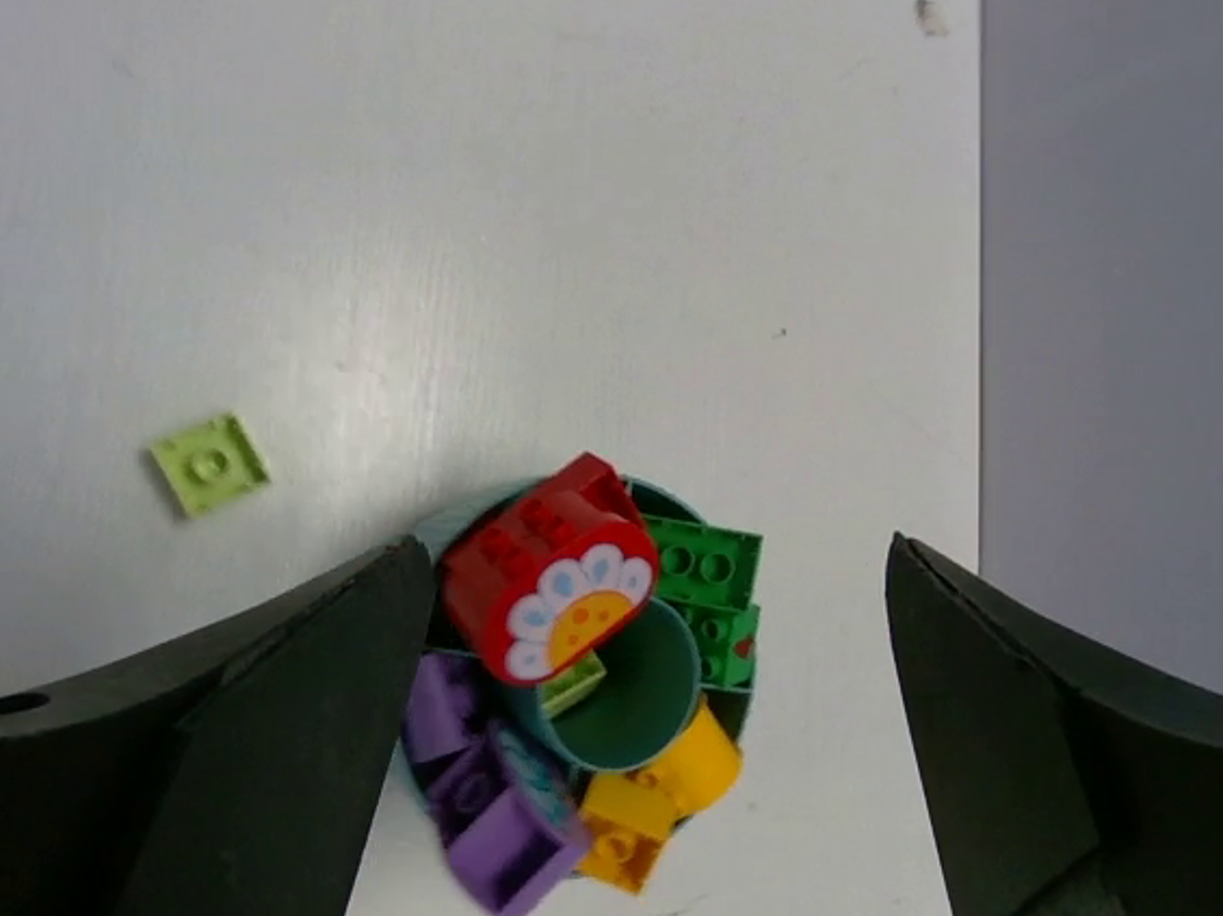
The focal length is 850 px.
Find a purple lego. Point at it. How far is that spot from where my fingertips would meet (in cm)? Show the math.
Where the fingertips would meet: at (657, 557), depth ≈ 14.9 cm
Purple lego: at (511, 830), depth ≈ 26.4 cm
Ahead = object depth − fingertip depth = 26.4 − 14.9 = 11.5 cm
Right of the fingertips ≈ -5.0 cm
Down from the fingertips ≈ 9.8 cm
Total distance = √(ahead² + right² + down²) = √(11.5² + (-5.0)² + 9.8²) = 15.9 cm
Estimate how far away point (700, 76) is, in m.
0.468
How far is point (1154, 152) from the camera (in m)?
0.490
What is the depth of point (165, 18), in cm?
33.6
